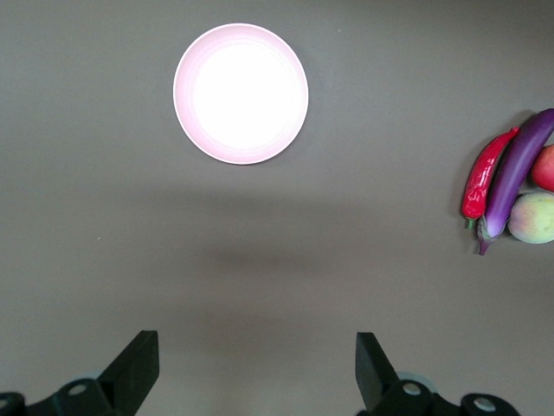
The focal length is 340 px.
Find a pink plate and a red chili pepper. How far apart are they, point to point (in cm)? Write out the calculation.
Pink plate: pixel (241, 84), depth ≈ 50.3 cm
Red chili pepper: pixel (473, 204), depth ≈ 54.4 cm
Offset across the image ≈ 41.6 cm
Depth offset = 54.4 - 50.3 = 4.1 cm
Distance = √(offset across the image² + depth offset²) = √(41.6² + 4.1²) = 41.8 cm
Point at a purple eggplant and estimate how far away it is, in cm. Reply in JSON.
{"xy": [525, 146], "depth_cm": 51.3}
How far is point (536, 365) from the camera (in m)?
0.633
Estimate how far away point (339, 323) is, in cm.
60.1
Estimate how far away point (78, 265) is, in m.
0.561
